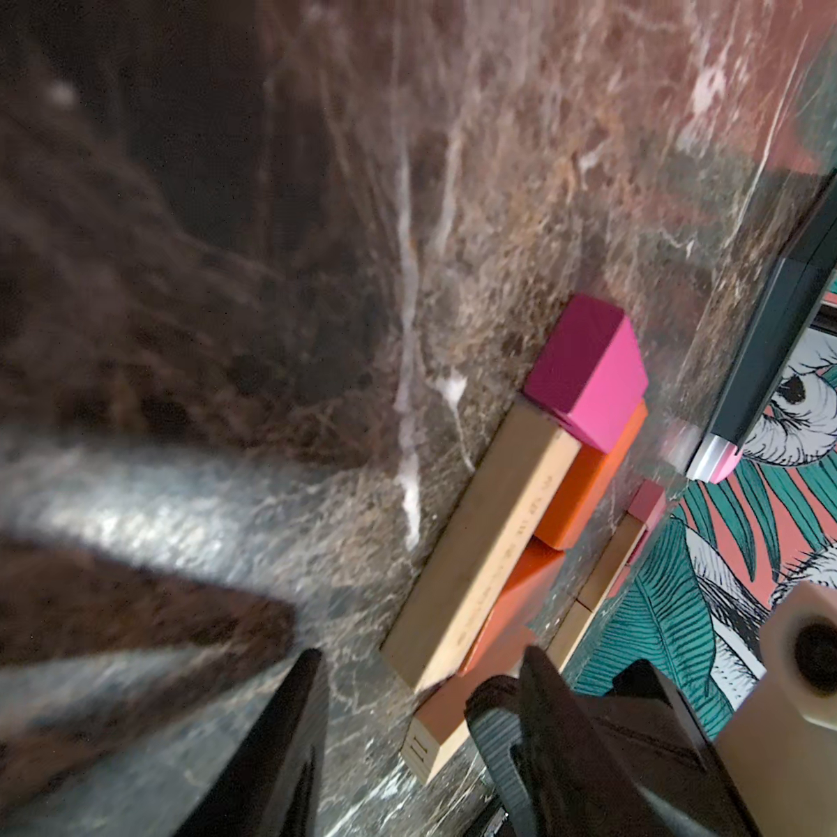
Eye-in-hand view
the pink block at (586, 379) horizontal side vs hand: Right
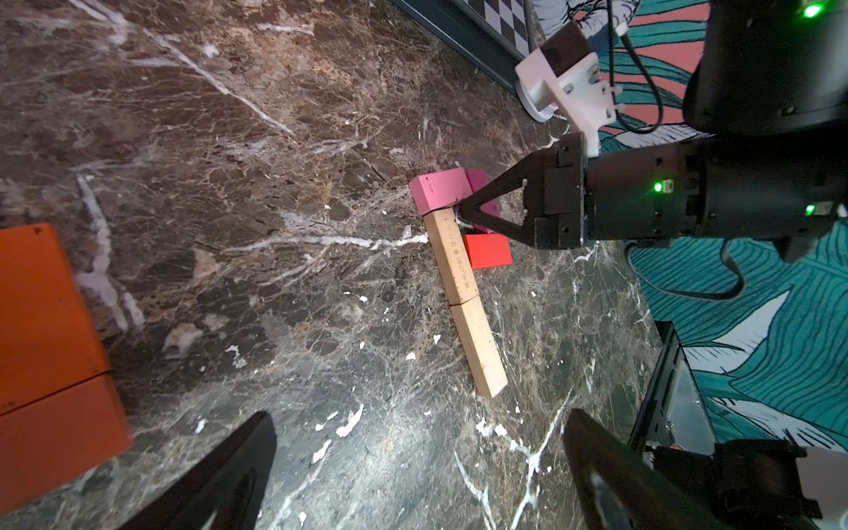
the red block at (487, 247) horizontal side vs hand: Right
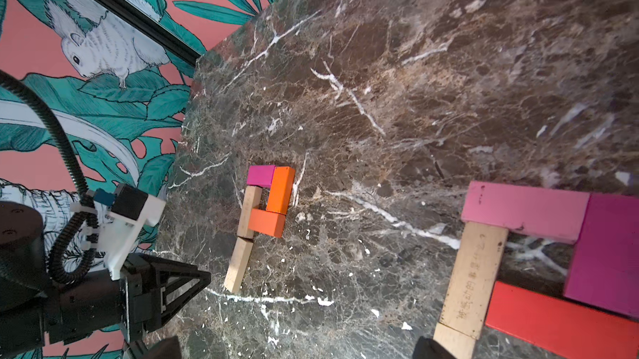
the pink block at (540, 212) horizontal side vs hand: Right
